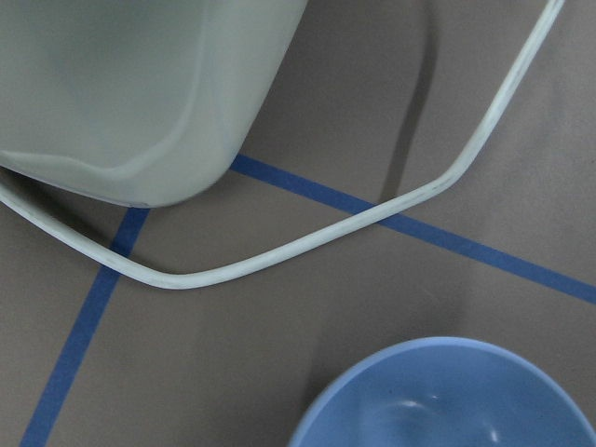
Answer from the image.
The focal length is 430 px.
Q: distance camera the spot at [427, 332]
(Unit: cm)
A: Roughly 22.5 centimetres from the viewpoint.
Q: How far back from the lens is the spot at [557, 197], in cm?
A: Somewhere near 25.6 centimetres.
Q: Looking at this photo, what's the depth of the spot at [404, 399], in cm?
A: 20.7 centimetres.
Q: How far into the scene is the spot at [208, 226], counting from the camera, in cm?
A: Roughly 22.0 centimetres from the viewpoint.
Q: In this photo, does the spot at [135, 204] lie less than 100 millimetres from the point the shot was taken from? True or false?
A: false
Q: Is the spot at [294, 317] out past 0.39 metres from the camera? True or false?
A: false
